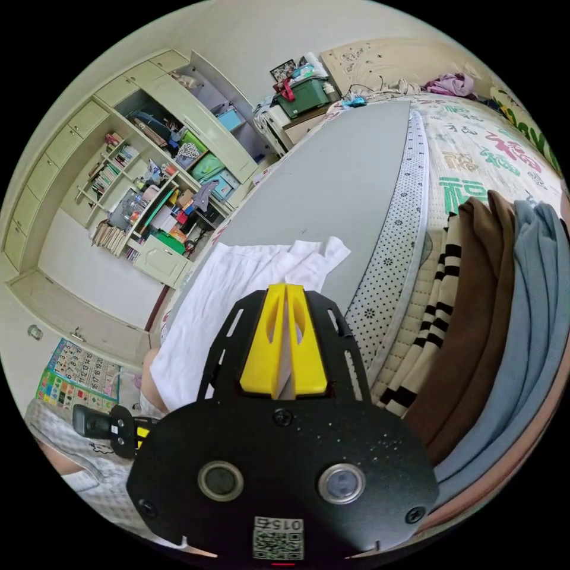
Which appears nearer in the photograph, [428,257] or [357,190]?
[428,257]

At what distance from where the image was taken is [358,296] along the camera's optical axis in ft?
0.55

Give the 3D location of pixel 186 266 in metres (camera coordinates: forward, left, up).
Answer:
(1.988, 1.266, 0.319)

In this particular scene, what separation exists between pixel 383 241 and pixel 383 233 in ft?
0.05

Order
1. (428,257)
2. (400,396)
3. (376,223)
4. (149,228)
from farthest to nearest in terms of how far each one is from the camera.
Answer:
(149,228) → (376,223) → (428,257) → (400,396)

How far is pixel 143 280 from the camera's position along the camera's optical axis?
6.817ft

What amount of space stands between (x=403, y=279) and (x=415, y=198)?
0.14 meters

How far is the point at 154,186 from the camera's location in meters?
1.42

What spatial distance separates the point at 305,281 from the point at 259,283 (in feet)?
0.24

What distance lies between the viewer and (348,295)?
175mm

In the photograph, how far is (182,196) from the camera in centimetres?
170.2

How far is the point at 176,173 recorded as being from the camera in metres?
1.47

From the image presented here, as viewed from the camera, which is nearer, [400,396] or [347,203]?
[400,396]

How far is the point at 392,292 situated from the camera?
0.15m

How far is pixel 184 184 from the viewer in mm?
1655

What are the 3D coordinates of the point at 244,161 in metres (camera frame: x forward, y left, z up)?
(1.974, 0.550, 1.849)

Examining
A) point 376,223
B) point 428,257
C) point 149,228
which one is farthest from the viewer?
point 149,228

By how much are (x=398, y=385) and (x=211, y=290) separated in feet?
1.04

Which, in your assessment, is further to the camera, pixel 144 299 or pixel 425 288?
pixel 144 299

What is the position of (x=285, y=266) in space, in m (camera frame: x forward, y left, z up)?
(0.242, -0.004, 0.035)

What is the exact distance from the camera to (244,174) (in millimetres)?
2060

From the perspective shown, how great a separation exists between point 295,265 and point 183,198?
2.24m

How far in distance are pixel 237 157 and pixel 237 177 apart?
311 mm
